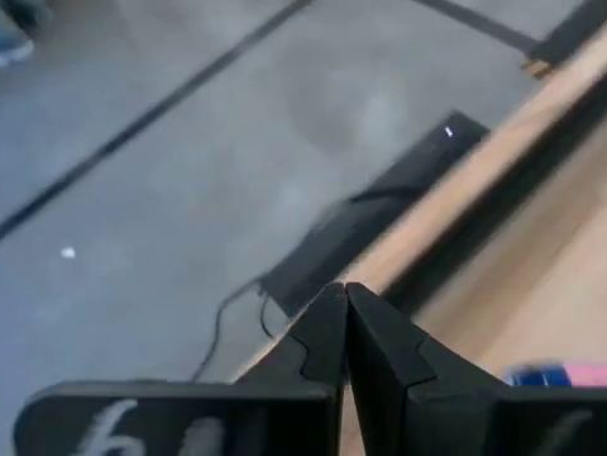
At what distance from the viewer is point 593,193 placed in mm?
230

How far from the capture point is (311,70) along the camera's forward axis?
1515mm

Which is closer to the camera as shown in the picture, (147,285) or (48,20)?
(147,285)

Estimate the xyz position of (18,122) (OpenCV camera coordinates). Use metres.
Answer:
(-1.186, -0.439, 1.716)

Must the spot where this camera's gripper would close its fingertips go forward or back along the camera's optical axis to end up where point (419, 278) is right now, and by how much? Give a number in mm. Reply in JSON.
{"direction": "forward", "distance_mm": 116}

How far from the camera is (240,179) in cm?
135.2

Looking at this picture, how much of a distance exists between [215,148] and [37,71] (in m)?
1.072

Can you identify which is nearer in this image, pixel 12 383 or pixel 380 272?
pixel 380 272

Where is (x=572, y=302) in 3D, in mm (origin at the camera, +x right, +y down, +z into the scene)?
(139, 38, 207)

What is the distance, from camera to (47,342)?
122.9 centimetres

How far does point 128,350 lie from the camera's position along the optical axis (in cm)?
116.6

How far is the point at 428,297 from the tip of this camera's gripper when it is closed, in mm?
128

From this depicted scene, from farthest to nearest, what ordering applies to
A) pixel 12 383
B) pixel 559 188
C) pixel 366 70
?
pixel 366 70 > pixel 12 383 > pixel 559 188

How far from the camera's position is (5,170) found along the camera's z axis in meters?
1.599

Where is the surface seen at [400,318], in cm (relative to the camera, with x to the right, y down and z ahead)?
(2.0, 1.8, 8.2)

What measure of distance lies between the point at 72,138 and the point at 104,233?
49.6 cm

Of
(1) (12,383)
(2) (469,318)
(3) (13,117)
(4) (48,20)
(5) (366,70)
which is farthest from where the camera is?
(4) (48,20)

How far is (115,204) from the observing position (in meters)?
1.410

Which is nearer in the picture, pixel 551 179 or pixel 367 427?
pixel 367 427

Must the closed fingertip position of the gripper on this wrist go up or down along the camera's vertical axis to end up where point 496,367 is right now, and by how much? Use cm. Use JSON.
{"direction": "down", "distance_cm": 4.9}

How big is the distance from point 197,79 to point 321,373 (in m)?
1.727

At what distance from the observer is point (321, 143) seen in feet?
4.440

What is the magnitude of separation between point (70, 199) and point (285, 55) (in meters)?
0.954

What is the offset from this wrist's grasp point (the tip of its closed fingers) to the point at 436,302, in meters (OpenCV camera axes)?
(0.060, 0.020, 0.112)

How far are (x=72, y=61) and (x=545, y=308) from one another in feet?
7.005

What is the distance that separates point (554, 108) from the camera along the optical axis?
0.246 meters

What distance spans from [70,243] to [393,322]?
59.80 inches
